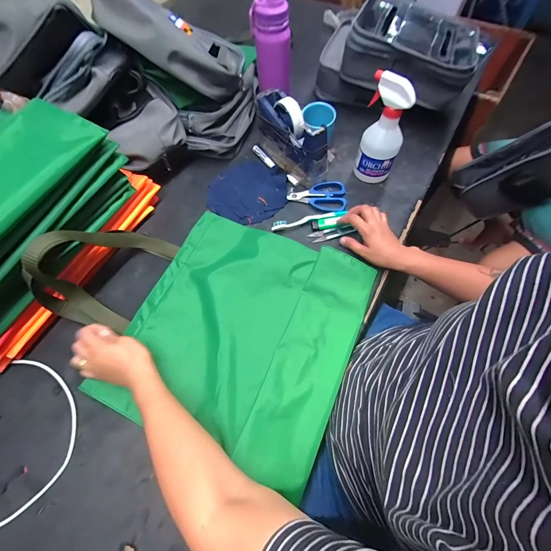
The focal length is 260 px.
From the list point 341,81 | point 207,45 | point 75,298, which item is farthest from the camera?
point 341,81

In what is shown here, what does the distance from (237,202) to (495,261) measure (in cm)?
78.5

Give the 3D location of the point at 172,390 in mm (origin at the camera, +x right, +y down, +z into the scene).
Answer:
(-160, 179, 397)

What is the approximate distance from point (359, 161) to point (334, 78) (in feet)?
0.851

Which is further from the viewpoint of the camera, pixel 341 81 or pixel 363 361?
pixel 341 81

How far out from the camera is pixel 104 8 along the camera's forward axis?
18.18 inches

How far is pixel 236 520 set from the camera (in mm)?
220

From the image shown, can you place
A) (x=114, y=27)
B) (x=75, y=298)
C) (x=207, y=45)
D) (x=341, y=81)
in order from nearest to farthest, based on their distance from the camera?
1. (x=75, y=298)
2. (x=114, y=27)
3. (x=207, y=45)
4. (x=341, y=81)

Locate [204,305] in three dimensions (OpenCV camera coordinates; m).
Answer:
(-0.127, 0.054, 0.460)

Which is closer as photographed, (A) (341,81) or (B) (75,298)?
(B) (75,298)

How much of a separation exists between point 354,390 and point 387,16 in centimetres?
87.0

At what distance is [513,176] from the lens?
0.702 m

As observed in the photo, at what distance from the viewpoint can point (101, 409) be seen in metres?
0.388

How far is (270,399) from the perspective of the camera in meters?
0.365

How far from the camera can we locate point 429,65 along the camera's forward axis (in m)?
0.527

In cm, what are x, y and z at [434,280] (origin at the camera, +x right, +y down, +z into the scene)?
(26.8, 0.9, 43.2)

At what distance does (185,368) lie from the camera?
415 mm

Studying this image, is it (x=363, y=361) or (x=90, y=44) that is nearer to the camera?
(x=363, y=361)

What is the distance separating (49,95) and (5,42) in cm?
14.3

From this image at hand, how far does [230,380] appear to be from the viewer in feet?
1.309

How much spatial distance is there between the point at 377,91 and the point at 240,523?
644 mm

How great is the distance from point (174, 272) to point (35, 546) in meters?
0.396

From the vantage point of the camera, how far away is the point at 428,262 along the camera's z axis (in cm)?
43.0
